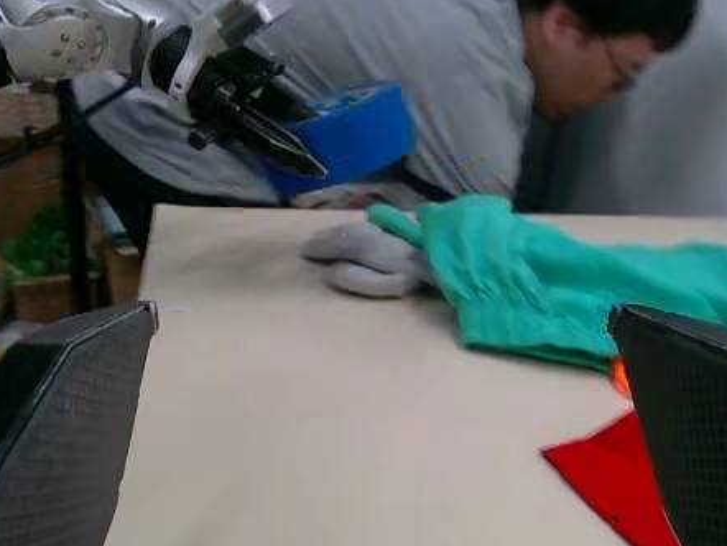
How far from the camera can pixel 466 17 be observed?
0.808 meters

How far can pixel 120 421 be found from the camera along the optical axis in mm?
84

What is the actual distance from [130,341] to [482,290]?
360 mm

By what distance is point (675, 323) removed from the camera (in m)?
0.088

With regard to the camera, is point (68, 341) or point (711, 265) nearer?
point (68, 341)

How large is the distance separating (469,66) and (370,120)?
41.5 centimetres

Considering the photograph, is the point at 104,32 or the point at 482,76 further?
the point at 482,76

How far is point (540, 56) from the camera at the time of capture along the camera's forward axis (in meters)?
0.839

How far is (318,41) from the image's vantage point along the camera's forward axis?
0.774 m

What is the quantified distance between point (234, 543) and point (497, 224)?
29.9 centimetres

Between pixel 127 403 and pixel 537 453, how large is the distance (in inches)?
10.43

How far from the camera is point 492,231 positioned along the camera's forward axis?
45.9 centimetres

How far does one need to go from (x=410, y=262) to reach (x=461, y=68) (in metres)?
0.388

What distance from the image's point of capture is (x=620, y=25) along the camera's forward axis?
2.607ft

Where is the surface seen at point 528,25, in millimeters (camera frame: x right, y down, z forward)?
(212, -317, 832)

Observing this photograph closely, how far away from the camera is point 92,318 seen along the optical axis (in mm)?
85

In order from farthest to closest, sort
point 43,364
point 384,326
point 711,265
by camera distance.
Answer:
point 711,265 > point 384,326 > point 43,364

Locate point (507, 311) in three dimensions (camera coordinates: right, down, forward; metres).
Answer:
(0.093, 0.025, 0.418)

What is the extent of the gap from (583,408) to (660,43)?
0.624 meters

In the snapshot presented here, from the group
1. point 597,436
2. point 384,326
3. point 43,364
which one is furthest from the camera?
point 384,326

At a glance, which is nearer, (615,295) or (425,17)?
(615,295)

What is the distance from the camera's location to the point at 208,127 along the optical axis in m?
0.443

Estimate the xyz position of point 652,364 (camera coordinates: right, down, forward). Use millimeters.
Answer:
(40, 13, 90)
